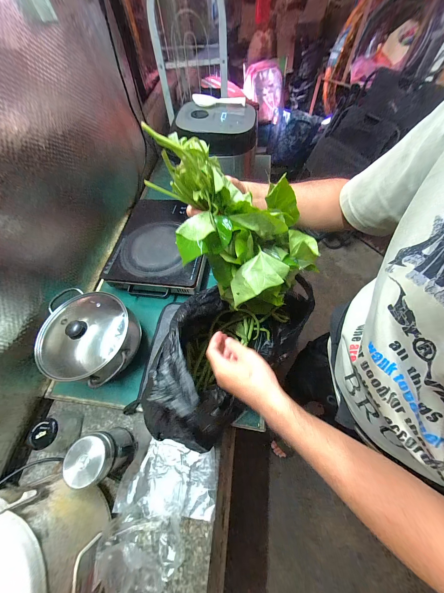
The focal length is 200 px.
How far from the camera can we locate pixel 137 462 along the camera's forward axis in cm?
47.2

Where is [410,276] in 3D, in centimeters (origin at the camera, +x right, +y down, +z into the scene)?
(20.6, -2.1, 22.0)

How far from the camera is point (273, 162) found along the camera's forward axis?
1.808m

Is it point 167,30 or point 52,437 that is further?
point 167,30

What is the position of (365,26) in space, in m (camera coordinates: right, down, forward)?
(0.932, -1.753, 1.308)

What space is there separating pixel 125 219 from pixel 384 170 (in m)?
0.908

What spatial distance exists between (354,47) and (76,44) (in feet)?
5.905

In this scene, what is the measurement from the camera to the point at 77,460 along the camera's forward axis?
0.384 meters

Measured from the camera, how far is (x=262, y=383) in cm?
27.6

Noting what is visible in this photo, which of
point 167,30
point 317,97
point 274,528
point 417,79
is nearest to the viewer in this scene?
point 167,30

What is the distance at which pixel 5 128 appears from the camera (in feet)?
1.428

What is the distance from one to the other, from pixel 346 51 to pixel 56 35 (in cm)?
189.9

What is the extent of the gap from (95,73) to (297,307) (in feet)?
3.355

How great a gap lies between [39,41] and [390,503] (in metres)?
1.085

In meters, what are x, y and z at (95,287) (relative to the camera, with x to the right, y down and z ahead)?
(-0.452, -0.033, 0.718)

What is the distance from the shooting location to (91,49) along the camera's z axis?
663 mm

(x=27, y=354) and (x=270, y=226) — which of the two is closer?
(x=270, y=226)

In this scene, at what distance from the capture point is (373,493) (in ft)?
0.683

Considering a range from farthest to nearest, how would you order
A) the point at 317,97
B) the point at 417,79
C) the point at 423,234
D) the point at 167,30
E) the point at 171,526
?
the point at 317,97
the point at 417,79
the point at 167,30
the point at 171,526
the point at 423,234

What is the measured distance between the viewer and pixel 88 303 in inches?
23.29

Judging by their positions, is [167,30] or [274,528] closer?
[167,30]

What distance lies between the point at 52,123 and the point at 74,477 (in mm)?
837

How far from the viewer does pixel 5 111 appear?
0.433 meters
